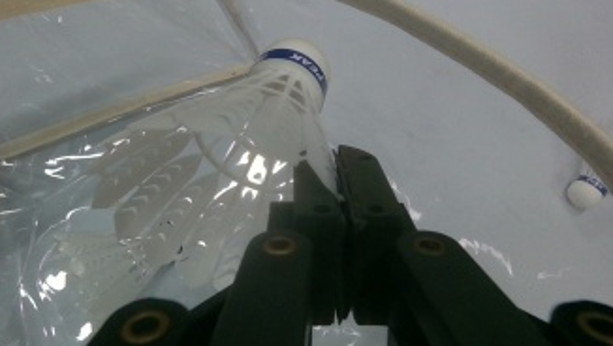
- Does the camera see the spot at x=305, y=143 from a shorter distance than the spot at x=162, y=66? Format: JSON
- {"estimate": true}
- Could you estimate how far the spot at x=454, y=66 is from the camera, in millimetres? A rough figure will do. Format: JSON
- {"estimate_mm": 388}
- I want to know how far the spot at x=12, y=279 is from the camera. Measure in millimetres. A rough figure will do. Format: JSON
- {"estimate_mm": 237}
